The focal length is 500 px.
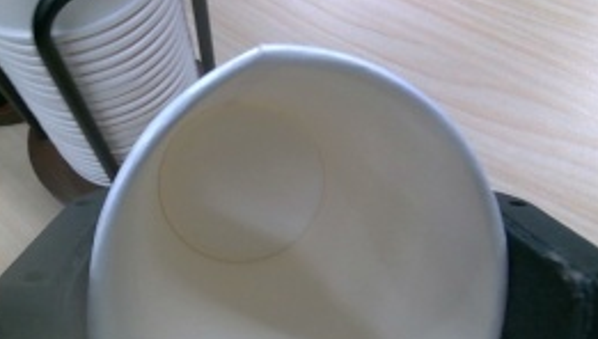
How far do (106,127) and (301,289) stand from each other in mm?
114

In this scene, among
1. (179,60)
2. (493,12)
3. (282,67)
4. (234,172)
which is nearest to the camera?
(282,67)

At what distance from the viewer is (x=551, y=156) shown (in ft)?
0.85

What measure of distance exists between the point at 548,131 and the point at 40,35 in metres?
0.24

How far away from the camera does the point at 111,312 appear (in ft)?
0.23

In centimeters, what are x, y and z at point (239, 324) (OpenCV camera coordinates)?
(-1.3, 3.2, 10.3)

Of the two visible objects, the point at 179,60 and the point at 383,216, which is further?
the point at 179,60

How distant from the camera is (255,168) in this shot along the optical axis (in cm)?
12.1

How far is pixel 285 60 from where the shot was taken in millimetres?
68

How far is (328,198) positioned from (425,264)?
3.5cm

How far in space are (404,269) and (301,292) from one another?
1.12 inches

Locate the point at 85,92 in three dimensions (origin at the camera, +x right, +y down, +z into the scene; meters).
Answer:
(-0.076, -0.027, 0.171)

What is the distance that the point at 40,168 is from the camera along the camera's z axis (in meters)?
0.24

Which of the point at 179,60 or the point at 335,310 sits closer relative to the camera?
the point at 335,310

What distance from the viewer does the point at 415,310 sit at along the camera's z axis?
94mm

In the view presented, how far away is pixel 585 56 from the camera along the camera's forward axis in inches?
11.62

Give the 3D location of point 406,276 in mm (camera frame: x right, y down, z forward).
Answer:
(20, 20, 96)

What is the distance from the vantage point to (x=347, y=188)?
112 millimetres

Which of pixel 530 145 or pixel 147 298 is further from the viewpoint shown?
pixel 530 145

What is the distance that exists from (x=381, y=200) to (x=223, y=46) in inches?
8.78

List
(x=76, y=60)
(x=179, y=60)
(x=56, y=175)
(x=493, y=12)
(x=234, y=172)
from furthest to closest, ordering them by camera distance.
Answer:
1. (x=493, y=12)
2. (x=56, y=175)
3. (x=179, y=60)
4. (x=76, y=60)
5. (x=234, y=172)

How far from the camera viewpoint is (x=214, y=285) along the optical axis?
0.374 feet

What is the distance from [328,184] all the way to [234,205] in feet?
0.08
